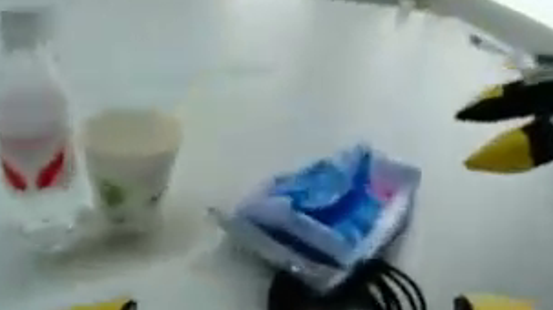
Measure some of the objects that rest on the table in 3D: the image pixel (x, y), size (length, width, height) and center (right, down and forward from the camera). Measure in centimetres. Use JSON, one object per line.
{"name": "blue plastic packet", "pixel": [316, 223], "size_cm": [20.0, 11.6, 6.3], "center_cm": [5.3, 3.9, 33.0]}

